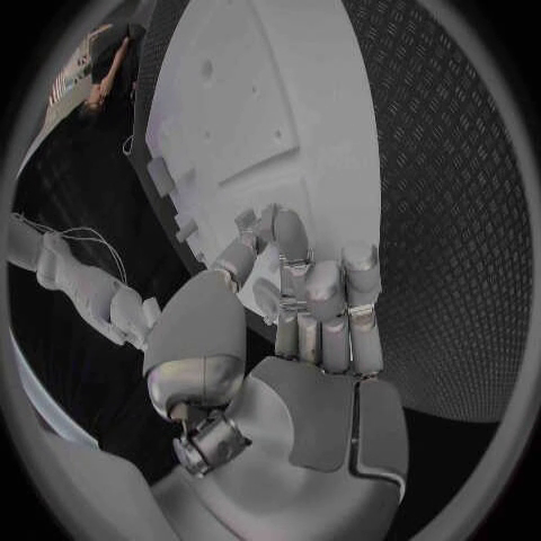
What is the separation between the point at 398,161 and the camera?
0.208 feet

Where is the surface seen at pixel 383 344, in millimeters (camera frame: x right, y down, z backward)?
(133, 71, -148)

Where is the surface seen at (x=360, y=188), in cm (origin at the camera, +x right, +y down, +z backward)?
(5.6, -4.2, -8.4)

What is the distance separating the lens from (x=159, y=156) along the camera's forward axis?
200 mm

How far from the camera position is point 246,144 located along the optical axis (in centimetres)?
10.4

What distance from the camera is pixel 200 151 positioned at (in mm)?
145

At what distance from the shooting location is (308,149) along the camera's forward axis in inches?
3.51

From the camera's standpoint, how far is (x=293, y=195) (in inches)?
4.26

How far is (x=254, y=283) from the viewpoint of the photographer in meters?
0.228

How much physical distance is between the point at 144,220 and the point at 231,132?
612mm

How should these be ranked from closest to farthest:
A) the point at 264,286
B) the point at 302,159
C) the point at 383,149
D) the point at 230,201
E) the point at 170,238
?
the point at 383,149, the point at 302,159, the point at 230,201, the point at 264,286, the point at 170,238

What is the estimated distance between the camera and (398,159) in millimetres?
63

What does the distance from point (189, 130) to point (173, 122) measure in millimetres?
41

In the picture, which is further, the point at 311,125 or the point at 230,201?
the point at 230,201

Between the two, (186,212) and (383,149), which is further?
(186,212)

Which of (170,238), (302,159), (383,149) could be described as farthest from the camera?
(170,238)

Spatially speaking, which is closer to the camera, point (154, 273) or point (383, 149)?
point (383, 149)

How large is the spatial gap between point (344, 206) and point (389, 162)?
0.039 metres

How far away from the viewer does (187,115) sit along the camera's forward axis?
121 millimetres

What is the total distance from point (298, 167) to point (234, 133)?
0.056m

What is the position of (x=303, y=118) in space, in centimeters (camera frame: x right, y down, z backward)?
(1.9, -7.8, -7.9)

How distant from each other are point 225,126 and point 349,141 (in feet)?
0.318

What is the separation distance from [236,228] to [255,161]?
0.282 ft
